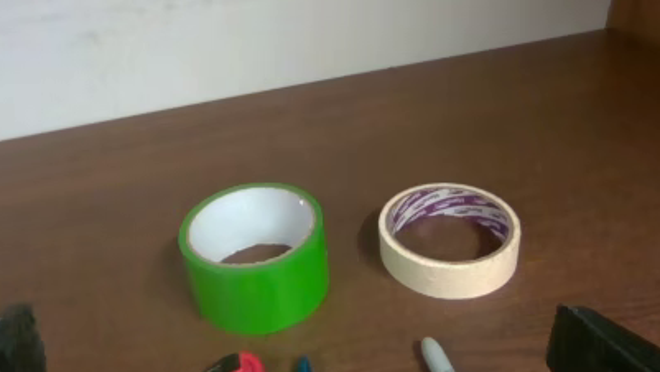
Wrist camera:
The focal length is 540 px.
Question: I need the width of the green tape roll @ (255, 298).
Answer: That'd be about 81 mm.

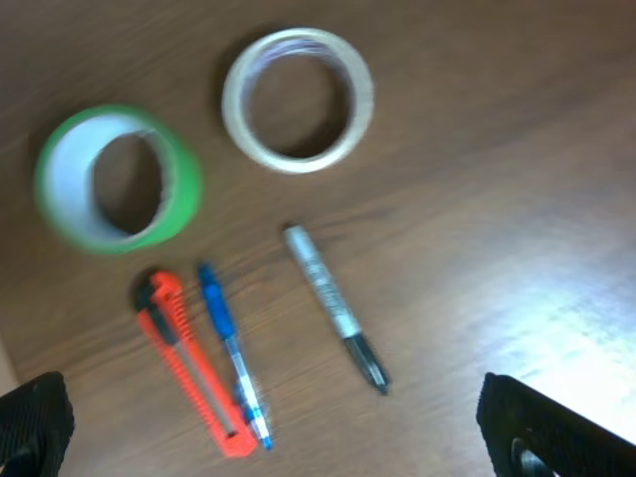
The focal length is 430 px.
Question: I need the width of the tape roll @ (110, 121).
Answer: That'd be about 94 mm.

